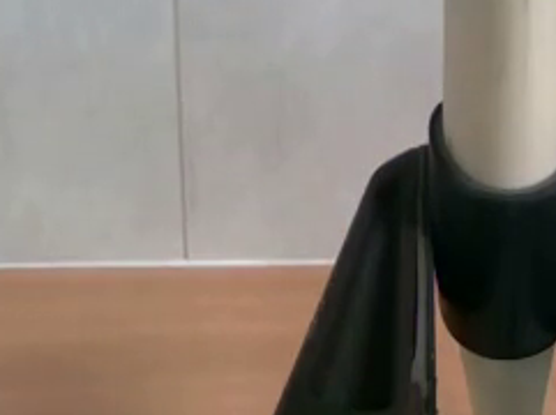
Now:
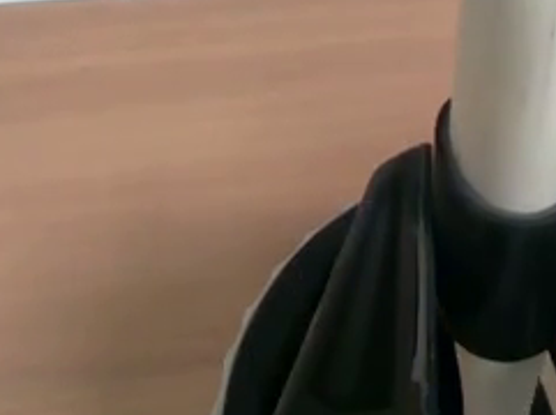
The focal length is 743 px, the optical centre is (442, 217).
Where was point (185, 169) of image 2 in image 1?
out of view
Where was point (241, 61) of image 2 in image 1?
[266, 339]
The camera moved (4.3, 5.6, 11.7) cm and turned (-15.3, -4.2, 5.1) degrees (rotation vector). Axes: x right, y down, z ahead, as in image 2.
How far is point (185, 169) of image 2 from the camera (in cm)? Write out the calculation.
Same point in image 1: out of view, so can't triangulate
Depth by eye ≈ 45.2 cm
